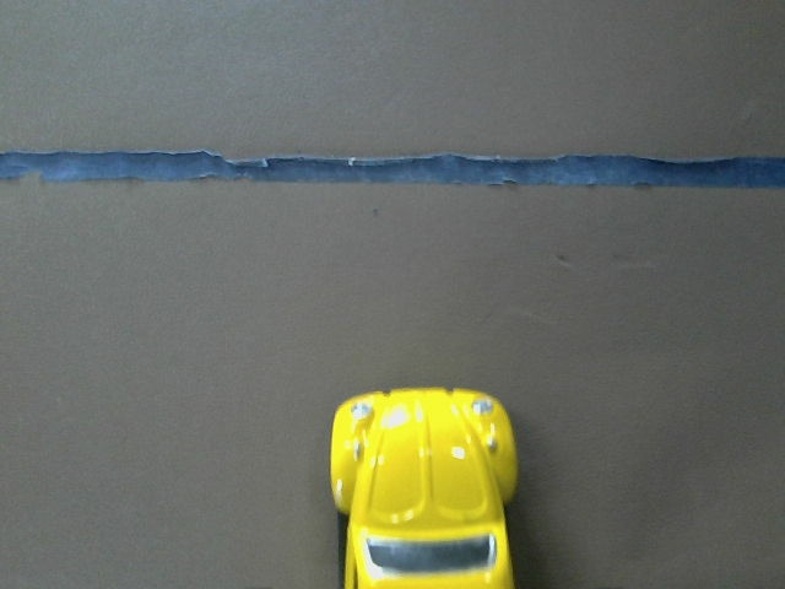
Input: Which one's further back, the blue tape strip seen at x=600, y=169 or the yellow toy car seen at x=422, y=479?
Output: blue tape strip
